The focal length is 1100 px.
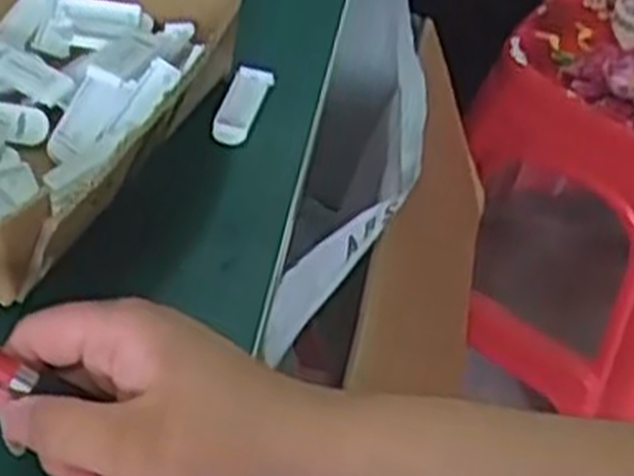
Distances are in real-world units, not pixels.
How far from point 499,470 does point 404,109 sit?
43.8 cm

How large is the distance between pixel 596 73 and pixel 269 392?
0.72 metres

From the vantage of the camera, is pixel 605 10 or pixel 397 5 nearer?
pixel 397 5

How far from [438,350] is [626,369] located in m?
0.22

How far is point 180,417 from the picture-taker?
402 mm

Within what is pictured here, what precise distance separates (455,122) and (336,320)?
0.840 ft

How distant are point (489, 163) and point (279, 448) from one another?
0.79m

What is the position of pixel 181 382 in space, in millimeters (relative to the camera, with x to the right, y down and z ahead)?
(-50, 54, 409)

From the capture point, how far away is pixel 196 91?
558 mm

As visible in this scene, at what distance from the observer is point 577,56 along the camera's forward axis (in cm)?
106.5

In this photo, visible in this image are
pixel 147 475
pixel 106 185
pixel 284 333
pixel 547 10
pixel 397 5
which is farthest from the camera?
pixel 547 10

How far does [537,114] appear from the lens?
3.477 ft

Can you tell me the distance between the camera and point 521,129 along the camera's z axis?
108.8cm

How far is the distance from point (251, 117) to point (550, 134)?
0.57 metres

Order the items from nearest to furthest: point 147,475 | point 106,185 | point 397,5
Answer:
point 147,475 < point 106,185 < point 397,5

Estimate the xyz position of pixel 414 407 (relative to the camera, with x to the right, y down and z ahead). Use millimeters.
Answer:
(38, 66, 430)

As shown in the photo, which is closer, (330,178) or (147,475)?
(147,475)

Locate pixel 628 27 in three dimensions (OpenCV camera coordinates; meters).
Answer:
(0.300, -0.204, 1.094)

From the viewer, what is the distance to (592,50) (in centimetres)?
106.6

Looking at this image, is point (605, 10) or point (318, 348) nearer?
point (318, 348)

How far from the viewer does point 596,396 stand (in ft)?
4.08

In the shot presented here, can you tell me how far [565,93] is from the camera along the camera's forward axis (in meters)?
1.04

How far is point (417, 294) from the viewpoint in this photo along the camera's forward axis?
1.14 metres
